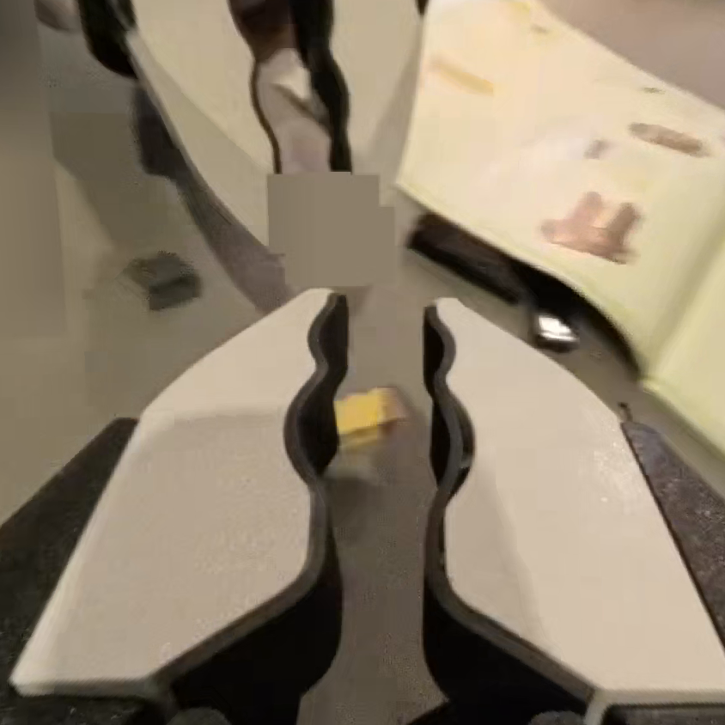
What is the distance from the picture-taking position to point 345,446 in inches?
8.46

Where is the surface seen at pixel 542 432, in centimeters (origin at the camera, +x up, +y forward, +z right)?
(-0.9, 9.2, 2.4)

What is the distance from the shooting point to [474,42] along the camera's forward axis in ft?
1.116

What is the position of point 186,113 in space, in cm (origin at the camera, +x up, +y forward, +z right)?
(5.5, 15.3, -3.8)

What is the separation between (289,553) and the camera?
76mm

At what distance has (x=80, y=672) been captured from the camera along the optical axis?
0.065 metres

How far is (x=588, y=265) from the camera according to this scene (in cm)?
26.5

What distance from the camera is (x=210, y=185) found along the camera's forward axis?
0.520ft

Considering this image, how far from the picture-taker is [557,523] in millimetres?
79

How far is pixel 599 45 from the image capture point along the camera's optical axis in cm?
37.0

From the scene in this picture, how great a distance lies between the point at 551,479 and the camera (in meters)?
0.084

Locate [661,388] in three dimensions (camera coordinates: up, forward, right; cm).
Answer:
(-1.0, 26.3, 11.6)
